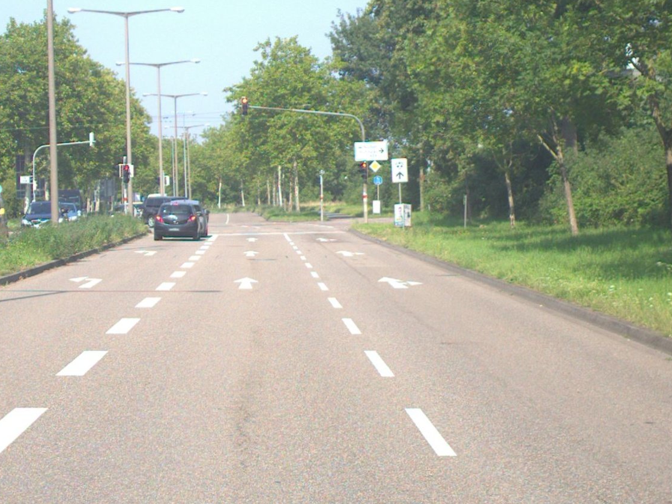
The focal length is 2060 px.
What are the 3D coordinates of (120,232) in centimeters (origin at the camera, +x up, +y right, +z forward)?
(59, -667, 6348)

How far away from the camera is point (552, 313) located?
29.3 metres

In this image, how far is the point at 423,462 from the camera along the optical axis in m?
13.0

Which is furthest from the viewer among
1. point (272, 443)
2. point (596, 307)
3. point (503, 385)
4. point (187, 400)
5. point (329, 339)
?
point (596, 307)

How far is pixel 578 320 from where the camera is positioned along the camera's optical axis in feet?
91.4

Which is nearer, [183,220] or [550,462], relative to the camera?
[550,462]

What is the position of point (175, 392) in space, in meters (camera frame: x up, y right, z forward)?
(-1.19, -1.38, 17.53)

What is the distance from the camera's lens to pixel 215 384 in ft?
59.5

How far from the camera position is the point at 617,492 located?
455 inches

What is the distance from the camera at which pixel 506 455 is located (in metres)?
13.3

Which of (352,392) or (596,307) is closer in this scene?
(352,392)

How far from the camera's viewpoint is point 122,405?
16.3 metres

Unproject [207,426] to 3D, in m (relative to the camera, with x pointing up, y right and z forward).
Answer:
(-1.25, -0.93, 14.89)

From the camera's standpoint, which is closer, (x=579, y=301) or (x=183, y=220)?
(x=579, y=301)

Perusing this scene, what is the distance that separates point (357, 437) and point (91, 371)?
5.62m

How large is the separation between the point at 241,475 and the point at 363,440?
2012 millimetres

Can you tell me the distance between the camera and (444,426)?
1498cm

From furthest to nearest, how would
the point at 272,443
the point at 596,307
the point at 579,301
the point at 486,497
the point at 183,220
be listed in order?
the point at 183,220 > the point at 579,301 > the point at 596,307 > the point at 272,443 > the point at 486,497

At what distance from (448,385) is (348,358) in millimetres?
3155

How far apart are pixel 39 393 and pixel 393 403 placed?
303cm

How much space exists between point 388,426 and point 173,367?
5409 millimetres

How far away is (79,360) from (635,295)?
10.6 m

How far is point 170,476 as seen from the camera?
39.9 feet
